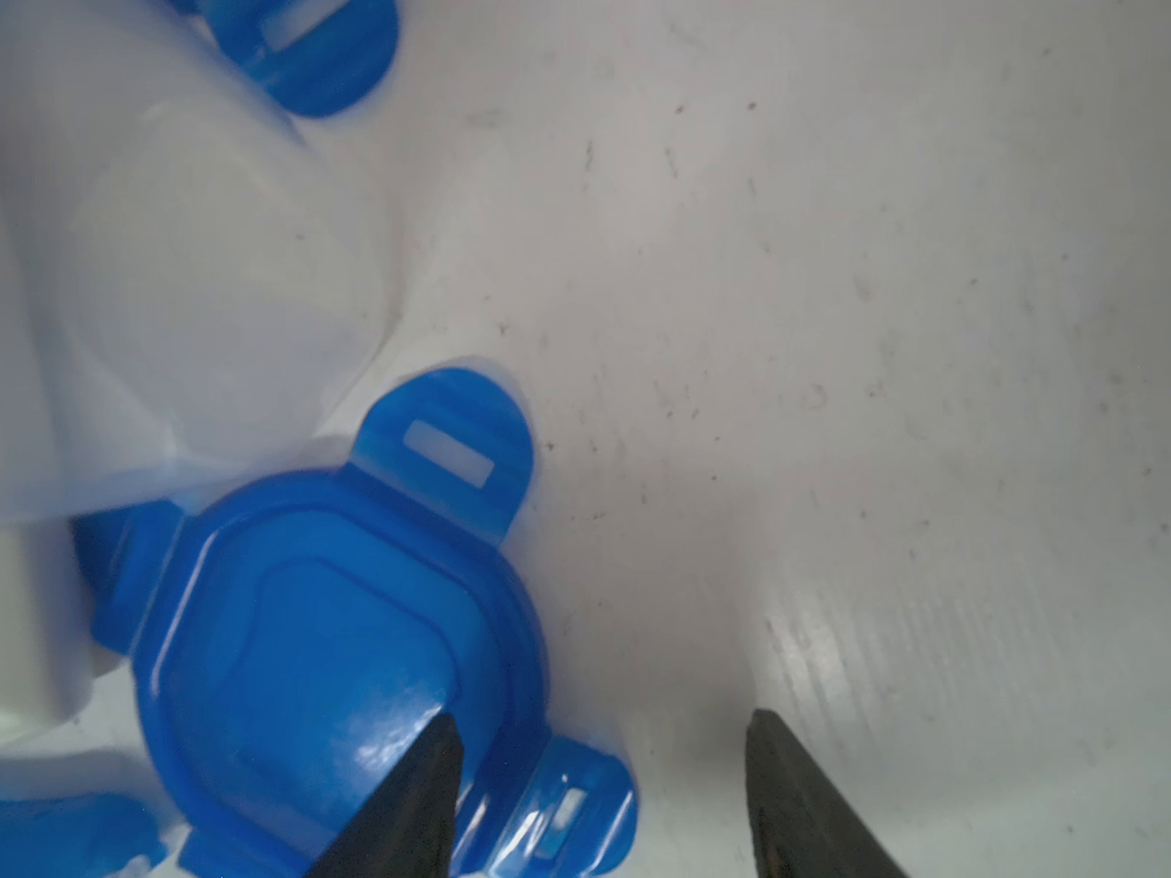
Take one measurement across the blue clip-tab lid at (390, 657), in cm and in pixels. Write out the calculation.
Actual size ≈ 8.1 cm
Edges: (143, 729), (536, 616)
Size in pixels = √((536 - 143)² + (729 - 616)²) = 409 px
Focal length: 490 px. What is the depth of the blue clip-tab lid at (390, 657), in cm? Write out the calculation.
Distance = focal length · actual size / size in pixels = 490 · 8.1 / 409 = 9.7 cm
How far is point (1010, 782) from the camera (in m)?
0.094
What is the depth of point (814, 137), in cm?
8.8
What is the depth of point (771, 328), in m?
0.091
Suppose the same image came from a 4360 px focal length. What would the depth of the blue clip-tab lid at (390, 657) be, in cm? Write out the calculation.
Distance = focal length · actual size / size in pixels = 4360 · 8.1 / 409 = 86.3 cm
